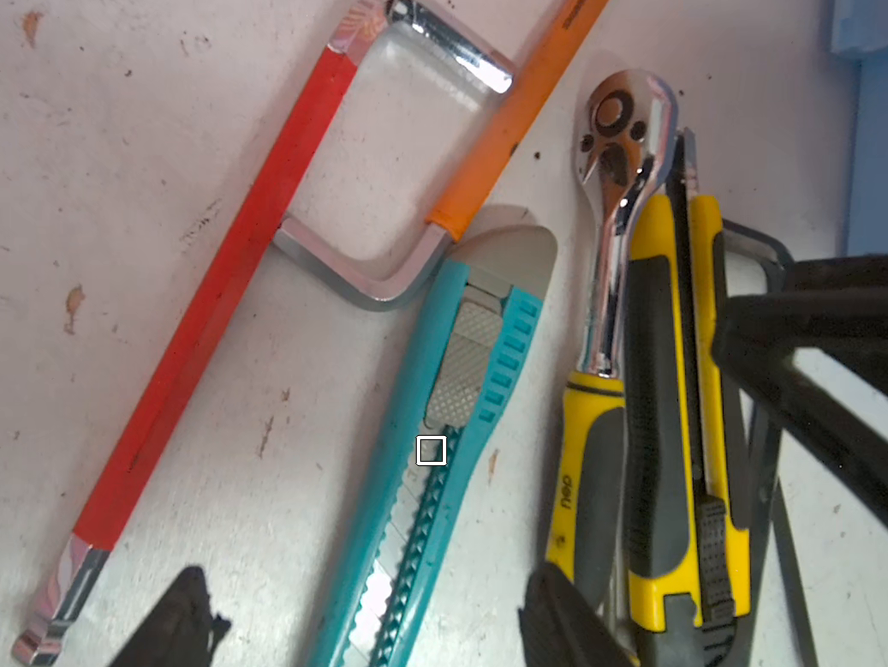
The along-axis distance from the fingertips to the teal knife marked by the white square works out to 5.6 cm.
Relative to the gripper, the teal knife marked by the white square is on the right.
